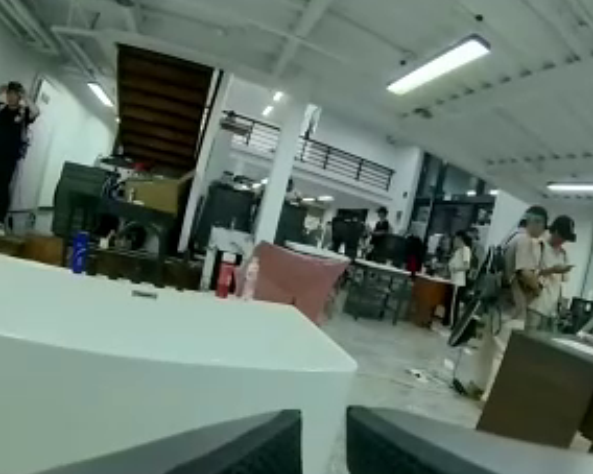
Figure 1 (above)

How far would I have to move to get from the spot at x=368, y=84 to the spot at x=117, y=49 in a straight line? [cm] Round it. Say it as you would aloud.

two hundred ninety-three centimetres

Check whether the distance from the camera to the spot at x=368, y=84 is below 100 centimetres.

no

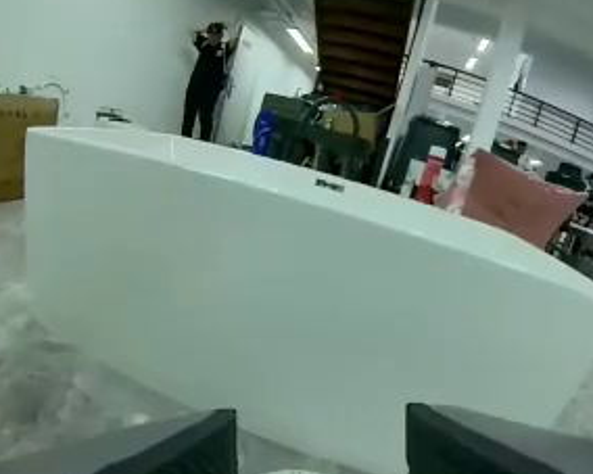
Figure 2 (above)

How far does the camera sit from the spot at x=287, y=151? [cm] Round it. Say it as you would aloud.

three hundred seven centimetres

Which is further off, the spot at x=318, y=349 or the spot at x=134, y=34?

the spot at x=134, y=34

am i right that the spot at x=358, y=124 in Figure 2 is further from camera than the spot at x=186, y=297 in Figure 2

yes

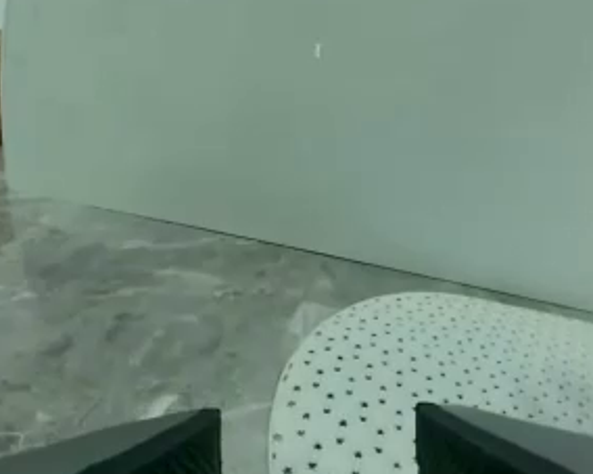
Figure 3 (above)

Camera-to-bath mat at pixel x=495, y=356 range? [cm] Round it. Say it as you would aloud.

twenty-four centimetres

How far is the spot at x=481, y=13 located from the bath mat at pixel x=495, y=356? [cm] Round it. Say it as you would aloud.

thirty-seven centimetres

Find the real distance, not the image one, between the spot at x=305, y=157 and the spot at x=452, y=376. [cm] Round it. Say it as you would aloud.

thirty centimetres

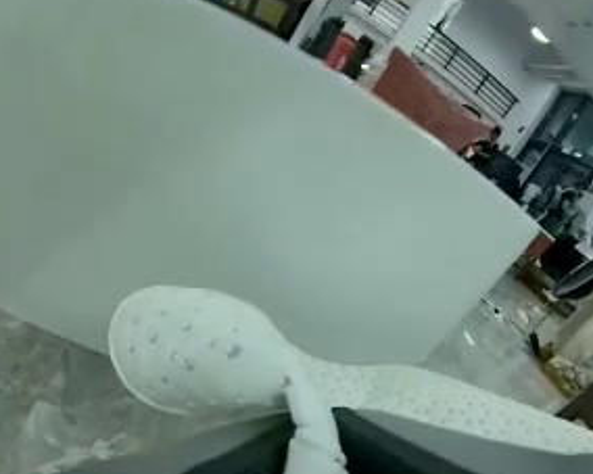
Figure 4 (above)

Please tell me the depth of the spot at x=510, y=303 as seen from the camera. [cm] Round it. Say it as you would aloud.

two hundred thirty-seven centimetres

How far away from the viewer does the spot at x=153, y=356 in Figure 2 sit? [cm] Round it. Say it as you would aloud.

sixty-eight centimetres

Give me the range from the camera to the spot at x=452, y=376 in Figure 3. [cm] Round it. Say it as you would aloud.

twenty-two centimetres

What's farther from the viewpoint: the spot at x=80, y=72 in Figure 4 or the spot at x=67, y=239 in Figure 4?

the spot at x=67, y=239 in Figure 4

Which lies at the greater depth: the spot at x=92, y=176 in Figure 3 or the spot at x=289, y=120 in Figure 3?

the spot at x=92, y=176 in Figure 3

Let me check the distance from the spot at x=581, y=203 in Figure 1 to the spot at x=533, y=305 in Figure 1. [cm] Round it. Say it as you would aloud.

three hundred eighty-six centimetres

